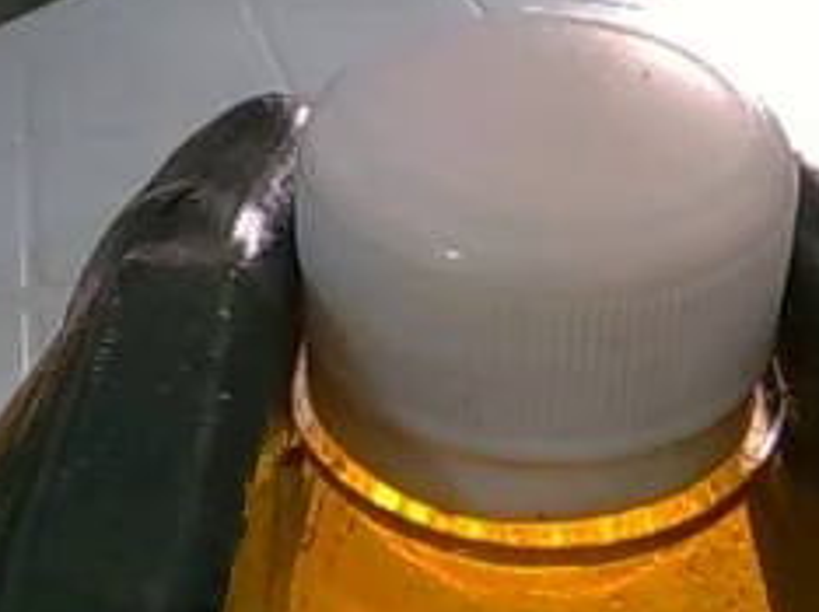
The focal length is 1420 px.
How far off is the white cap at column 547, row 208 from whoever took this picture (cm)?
7.3 centimeters

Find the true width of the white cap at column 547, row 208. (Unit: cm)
2.6 centimeters

